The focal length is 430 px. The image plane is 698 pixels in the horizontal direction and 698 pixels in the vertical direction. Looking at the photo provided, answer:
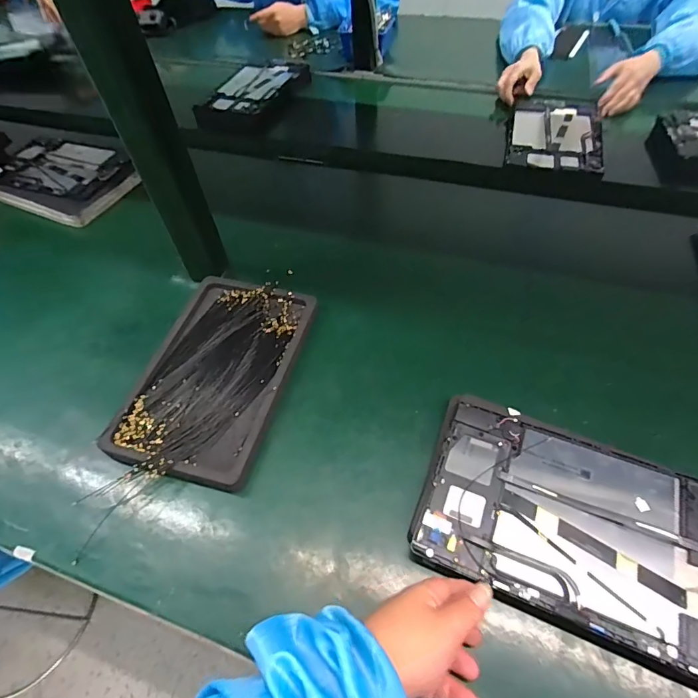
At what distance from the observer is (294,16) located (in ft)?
3.576

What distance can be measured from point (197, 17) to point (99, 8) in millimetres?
1096

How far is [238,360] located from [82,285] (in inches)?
12.32

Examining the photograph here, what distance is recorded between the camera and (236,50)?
1322mm

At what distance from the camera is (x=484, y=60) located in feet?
4.630

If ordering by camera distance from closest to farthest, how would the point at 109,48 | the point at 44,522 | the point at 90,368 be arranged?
the point at 109,48, the point at 44,522, the point at 90,368

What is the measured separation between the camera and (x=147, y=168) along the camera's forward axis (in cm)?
43.7

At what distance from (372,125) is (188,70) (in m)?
0.721

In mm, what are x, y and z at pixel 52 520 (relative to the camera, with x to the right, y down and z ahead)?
(-282, 163, 408)

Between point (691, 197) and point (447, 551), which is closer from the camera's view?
point (447, 551)

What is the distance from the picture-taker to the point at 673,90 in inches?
38.16

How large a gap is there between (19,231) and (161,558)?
62.1 cm

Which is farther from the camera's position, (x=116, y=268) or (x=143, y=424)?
(x=116, y=268)

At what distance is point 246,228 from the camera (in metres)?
0.612

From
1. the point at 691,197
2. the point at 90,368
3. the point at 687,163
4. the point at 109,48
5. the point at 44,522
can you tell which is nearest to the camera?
the point at 109,48

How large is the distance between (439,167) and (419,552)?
2.026 feet

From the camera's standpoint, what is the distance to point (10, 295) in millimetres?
624

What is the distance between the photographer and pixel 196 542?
1.267ft

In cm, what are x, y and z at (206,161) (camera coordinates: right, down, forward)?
(-26.2, -34.5, 78.8)

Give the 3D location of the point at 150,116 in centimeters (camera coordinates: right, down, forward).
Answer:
(-18.5, -21.7, 40.0)

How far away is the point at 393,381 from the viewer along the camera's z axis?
1.626 feet

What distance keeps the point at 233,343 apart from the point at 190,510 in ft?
0.637

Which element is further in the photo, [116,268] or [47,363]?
[116,268]
